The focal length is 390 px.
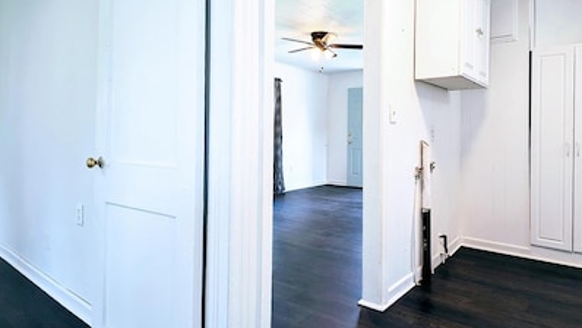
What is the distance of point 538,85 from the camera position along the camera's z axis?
3.03 meters

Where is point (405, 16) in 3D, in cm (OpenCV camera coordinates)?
(78, -100, 248)

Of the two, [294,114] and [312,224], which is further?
[294,114]

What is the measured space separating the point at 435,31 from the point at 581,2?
158 cm

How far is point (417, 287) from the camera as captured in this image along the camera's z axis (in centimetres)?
267

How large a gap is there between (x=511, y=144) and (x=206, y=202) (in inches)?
112

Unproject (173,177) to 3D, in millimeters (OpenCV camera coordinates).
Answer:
(-447, 47, 1585)

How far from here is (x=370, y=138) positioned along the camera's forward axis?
2.35 m

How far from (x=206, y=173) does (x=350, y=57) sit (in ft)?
16.3

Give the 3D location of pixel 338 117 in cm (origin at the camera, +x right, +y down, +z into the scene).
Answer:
(99, -94, 767)

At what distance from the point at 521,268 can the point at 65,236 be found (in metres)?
3.21

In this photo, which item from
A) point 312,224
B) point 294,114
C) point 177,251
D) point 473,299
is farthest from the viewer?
point 294,114

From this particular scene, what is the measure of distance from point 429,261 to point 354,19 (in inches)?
108

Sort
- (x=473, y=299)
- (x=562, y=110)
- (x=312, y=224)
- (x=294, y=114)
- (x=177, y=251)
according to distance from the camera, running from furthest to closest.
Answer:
(x=294, y=114)
(x=312, y=224)
(x=562, y=110)
(x=473, y=299)
(x=177, y=251)

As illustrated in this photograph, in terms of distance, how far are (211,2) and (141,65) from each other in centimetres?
46

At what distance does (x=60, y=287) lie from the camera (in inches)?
104

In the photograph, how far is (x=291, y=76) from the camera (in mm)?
6999

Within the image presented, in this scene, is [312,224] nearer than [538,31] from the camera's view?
No

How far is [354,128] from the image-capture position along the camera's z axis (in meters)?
7.35

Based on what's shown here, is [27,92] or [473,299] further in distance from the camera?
[27,92]

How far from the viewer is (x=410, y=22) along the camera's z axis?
253 centimetres

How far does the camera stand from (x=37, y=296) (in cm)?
273

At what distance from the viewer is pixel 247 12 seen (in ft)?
4.66
